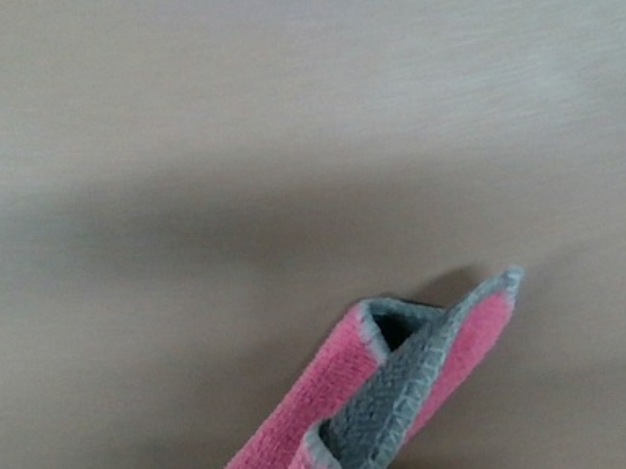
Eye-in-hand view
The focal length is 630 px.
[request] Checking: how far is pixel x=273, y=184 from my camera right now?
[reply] 0.160 m
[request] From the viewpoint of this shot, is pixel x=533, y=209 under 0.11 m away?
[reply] No
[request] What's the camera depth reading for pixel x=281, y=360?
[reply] 0.166 m
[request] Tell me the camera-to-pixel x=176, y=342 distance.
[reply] 0.168 m
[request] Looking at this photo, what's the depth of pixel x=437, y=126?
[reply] 0.154 m
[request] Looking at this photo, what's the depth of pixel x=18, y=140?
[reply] 0.166 m
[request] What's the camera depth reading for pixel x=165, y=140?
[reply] 0.162 m
